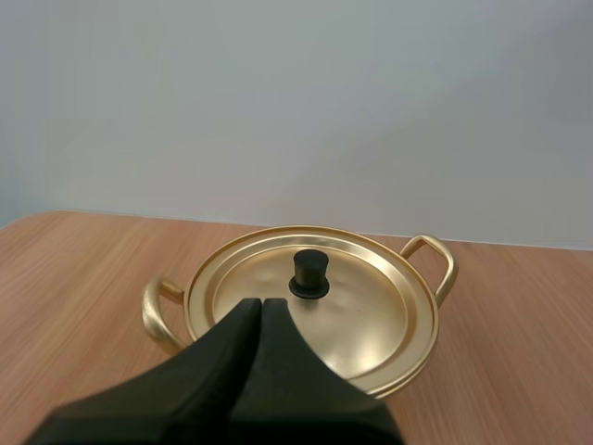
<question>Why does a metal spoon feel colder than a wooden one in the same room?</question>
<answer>Metal conducts heat away from your hand faster than wood does.</answer>
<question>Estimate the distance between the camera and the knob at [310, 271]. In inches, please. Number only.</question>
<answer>8.3</answer>
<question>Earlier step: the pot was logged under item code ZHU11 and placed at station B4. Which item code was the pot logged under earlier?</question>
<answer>ZHU11</answer>
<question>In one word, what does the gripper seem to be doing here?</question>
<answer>Reaching</answer>
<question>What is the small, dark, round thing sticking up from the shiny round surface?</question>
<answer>A lid knob</answer>
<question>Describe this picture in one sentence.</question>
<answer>A gold-coloured pot with two handles and a lid with a black knob sits on a wooden table, with dark gripper fingers in front of it.</answer>
